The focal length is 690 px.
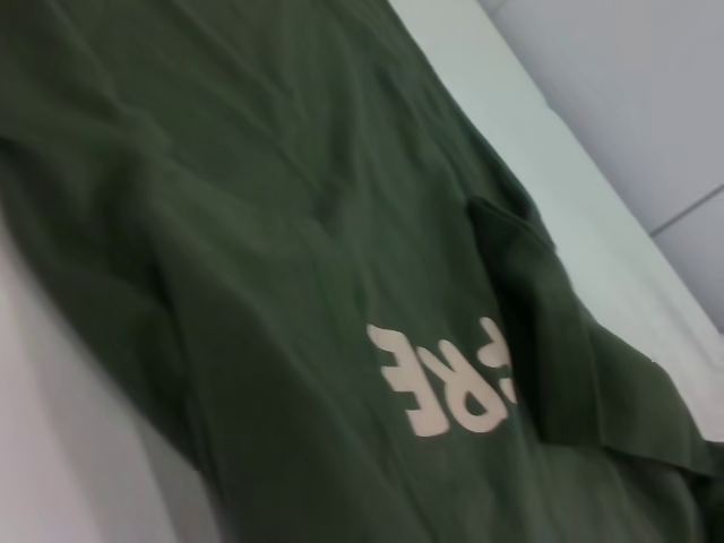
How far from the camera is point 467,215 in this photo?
1.446ft

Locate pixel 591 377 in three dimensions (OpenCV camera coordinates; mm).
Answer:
(121, 52, 355)

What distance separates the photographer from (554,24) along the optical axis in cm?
95.5

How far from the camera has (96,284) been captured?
21.0 cm

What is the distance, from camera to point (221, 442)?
197 millimetres

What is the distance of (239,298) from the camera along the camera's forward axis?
238mm

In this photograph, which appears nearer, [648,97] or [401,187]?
[401,187]

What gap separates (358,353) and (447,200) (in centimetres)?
19.0

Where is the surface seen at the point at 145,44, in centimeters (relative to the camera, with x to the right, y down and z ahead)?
(-9.6, -10.6, 31.8)

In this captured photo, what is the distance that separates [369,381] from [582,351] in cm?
13.5

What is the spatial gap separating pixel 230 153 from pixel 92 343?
0.442ft

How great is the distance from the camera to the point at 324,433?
0.782 ft

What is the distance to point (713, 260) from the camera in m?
0.853

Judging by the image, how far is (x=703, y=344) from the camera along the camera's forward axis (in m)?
0.729

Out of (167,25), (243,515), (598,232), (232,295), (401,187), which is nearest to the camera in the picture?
(243,515)

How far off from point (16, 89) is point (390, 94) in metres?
0.316

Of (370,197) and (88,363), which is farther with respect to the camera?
(370,197)

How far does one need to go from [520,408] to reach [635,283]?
379mm

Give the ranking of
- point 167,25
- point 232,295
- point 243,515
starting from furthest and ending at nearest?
point 167,25, point 232,295, point 243,515

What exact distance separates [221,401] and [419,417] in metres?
0.116

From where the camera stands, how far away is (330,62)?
457 millimetres

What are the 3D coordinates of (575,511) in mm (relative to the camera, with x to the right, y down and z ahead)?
(107, 114, 337)

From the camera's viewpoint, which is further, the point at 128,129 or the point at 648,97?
the point at 648,97
